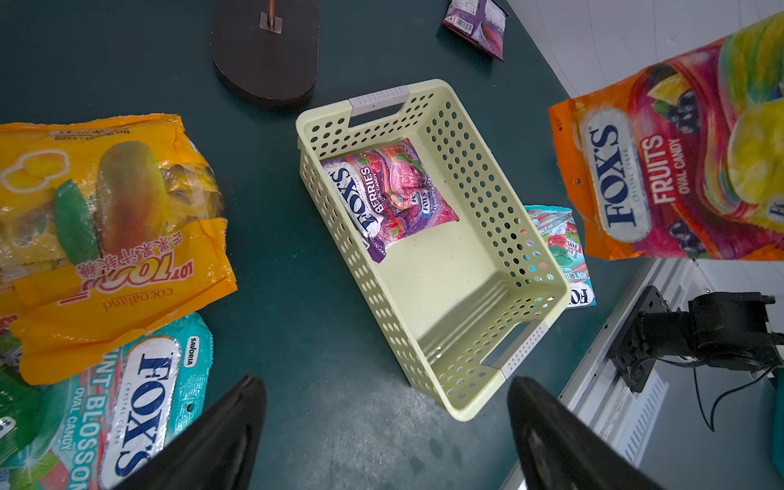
How far would my fingertips travel in a straight line to get to the yellow bag at <112, 223> in centimeters? Return JSON.
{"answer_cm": 23.9}
